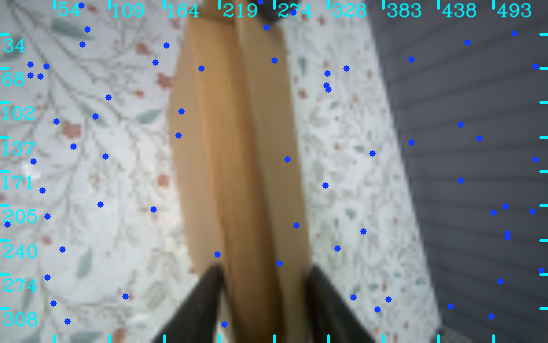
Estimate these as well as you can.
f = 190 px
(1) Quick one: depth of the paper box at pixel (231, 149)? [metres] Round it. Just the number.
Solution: 0.08
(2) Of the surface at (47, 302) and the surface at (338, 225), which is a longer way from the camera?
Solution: surface at (338, 225)
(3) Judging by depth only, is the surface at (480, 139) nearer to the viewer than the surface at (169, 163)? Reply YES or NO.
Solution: NO
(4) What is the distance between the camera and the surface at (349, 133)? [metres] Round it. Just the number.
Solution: 0.36
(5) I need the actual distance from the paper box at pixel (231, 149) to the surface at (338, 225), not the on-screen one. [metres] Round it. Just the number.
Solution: 0.31
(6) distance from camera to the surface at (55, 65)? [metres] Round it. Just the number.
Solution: 0.18
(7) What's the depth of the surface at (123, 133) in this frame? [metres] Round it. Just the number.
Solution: 0.20
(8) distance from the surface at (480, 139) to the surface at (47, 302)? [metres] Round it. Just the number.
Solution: 0.64
